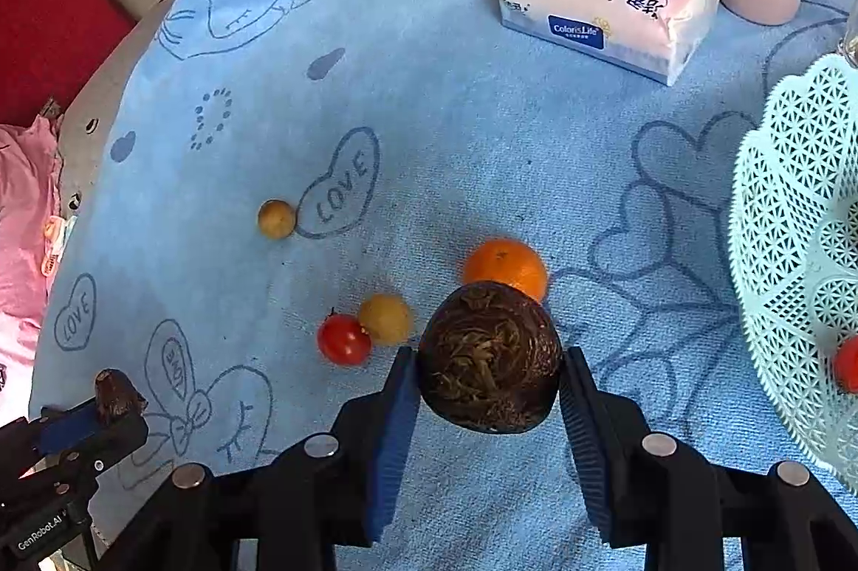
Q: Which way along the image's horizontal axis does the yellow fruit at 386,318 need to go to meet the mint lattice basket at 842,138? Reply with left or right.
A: Right
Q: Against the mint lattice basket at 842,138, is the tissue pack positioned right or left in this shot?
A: Left
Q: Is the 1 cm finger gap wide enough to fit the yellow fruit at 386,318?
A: No
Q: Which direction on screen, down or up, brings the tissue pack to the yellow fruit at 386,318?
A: Down
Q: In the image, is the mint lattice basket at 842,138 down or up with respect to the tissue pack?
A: Down
